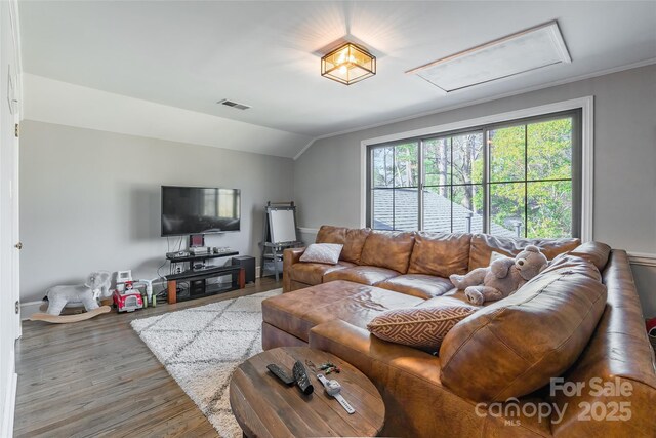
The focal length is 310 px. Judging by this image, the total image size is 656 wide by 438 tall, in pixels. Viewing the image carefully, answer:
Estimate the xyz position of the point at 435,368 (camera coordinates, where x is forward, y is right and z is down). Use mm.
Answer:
(1112, 386, 539)

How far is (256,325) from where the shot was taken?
125 inches

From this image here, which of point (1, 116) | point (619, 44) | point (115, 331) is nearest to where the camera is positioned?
point (1, 116)

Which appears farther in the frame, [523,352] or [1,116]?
[1,116]

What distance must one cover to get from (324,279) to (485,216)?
6.58 feet

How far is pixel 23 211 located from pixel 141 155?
1402mm

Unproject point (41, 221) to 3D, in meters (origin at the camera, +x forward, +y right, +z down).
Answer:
(3.53, -3.27, 0.02)

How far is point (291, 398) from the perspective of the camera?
110 cm

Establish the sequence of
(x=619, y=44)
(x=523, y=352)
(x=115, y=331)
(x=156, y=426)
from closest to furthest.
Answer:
(x=523, y=352), (x=156, y=426), (x=619, y=44), (x=115, y=331)

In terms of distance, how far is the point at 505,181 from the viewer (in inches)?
136

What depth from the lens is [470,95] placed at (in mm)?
3406

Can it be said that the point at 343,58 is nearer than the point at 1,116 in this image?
No

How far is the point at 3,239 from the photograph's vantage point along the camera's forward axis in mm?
1530

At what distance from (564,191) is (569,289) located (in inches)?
103

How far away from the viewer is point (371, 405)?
1.05 metres

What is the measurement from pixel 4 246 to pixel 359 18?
2.39 meters

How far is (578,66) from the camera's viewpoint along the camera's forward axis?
2674 mm

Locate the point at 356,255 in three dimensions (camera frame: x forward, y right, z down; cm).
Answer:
(408, 37, 49)

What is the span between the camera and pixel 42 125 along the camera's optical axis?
353 centimetres

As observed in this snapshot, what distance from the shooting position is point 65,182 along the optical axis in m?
3.67

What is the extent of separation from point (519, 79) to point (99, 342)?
4617mm

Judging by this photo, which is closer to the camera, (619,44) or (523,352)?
(523,352)

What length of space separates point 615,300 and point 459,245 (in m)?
2.06
